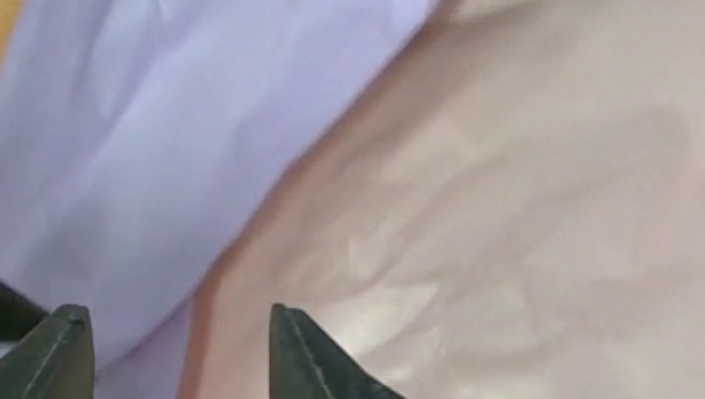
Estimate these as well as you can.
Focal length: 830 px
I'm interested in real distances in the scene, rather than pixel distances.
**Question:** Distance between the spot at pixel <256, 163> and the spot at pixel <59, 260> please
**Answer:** 9.7 centimetres

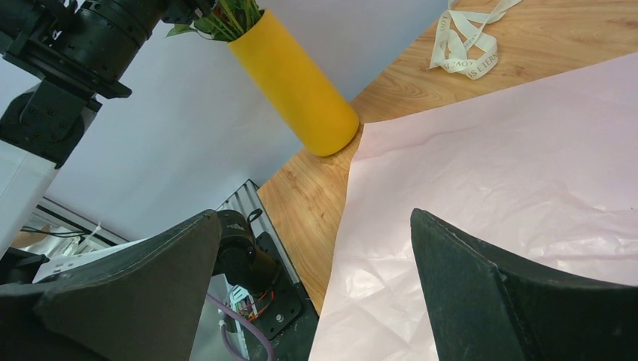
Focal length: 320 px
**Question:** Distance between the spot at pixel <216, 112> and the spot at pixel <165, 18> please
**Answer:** 33.2 centimetres

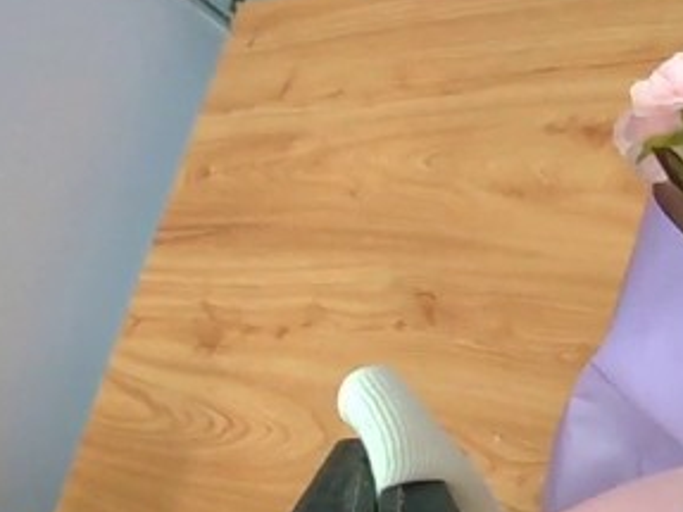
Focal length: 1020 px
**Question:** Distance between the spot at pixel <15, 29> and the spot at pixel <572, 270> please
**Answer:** 46.8 centimetres

